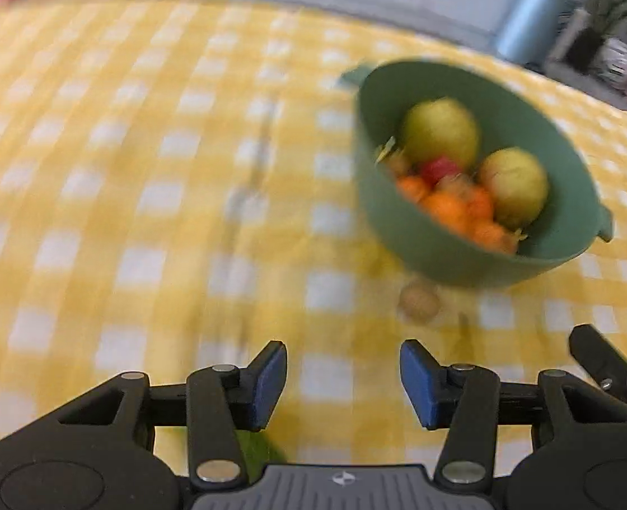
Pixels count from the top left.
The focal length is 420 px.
In the actual world, the point at (432, 296) is how far from the point at (0, 293)? Answer: Around 11.1 in.
Depth ordering question: the point at (261, 97) in front of the point at (531, 83) relative to the camera? Answer yes or no. Answer: Yes
How far does the point at (432, 296) lie from the point of view of this shot? Answer: I'd estimate 10.0 in.
closer one? the point at (569, 83) / the point at (154, 188) Answer: The closer one is the point at (154, 188).
Need depth of the point at (0, 293) from the camera. Answer: It's 8.4 in away.
